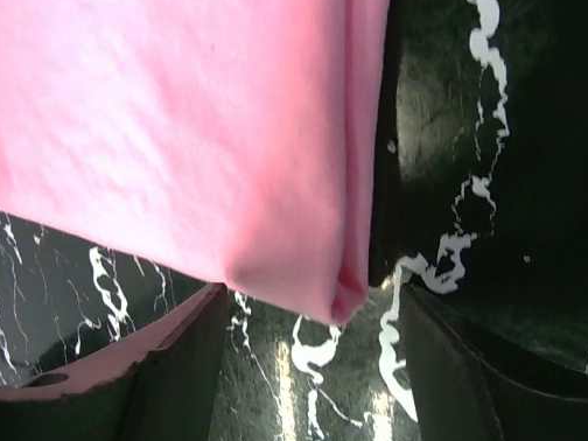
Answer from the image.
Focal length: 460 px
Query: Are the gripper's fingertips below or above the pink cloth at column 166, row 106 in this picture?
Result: below
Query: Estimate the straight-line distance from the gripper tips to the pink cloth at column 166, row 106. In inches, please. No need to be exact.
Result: 3
